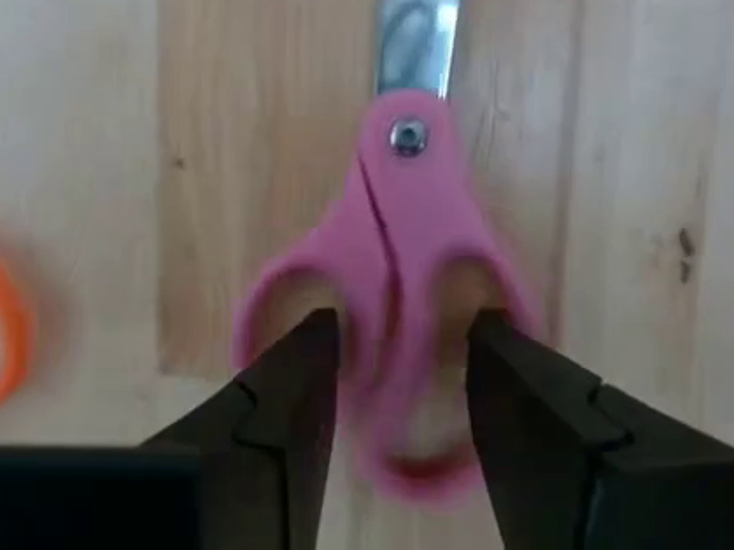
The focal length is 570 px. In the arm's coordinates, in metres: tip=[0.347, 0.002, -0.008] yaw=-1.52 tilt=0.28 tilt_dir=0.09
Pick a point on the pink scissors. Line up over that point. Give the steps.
Pink scissors: pixel (405, 225)
Where the gripper would land: (400, 334)
Error right in the image ≈ 0.000 m
Error up in the image ≈ 0.021 m
Image right, in the arm's axes = (cos(yaw), sin(yaw)) = (cos(-1.52), sin(-1.52)) = (0.051, -0.999)
Image up, in the arm's axes = (-sin(yaw), cos(yaw)) = (0.999, 0.051)
Move = error right × image right + error up × image up = 0.000 × (0.051, -0.999) + 0.021 × (0.999, 0.051) = (0.021, 0.001) m
Goal = tip + move = (0.347, 0.002) + (0.021, 0.001) = (0.368, 0.003) m
Distance to move = √(0.021² + 0.001²) = 0.021 m
Lined up to begin with (within 0.02 m)? 0.021 ≥ 0.02, so no
